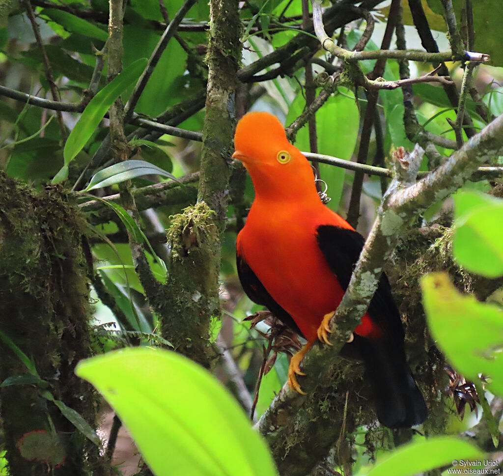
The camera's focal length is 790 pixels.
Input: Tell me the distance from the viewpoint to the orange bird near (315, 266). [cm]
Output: 64.6
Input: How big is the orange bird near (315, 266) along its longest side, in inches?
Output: 11.0
